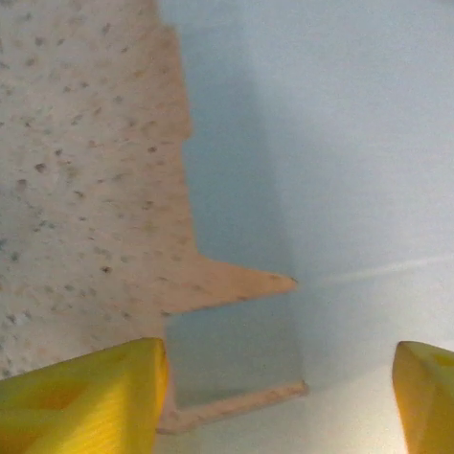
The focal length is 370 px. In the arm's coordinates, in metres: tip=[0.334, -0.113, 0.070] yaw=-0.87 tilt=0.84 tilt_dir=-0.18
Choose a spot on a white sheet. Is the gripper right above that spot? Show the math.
White sheet: at (379, 186)
Going straight down, the gripper lands at: (172, 316)
Error right in the picture ≈ 0.128 m
Error up in the picture ≈ 0.058 m
Picture right, in the arm's axes = (cos(yaw), sin(yaw)) = (cos(-0.87), sin(-0.87)) = (0.645, -0.764)
Picture up, in the arm's axes = (-sin(yaw), cos(yaw)) = (0.764, 0.645)
Move = error right * picture right + error up * picture up = 0.128 * (0.645, -0.764) + 0.058 * (0.764, 0.645) = (0.127, -0.060) m
Goal = tip + move = (0.334, -0.113) + (0.127, -0.060) = (0.461, -0.173) m
Distance to move = sqrt(0.127^2 + (-0.060)^2) = 0.140 m
Lined up (within 0.02 m)? 0.140 >= 0.02, so no
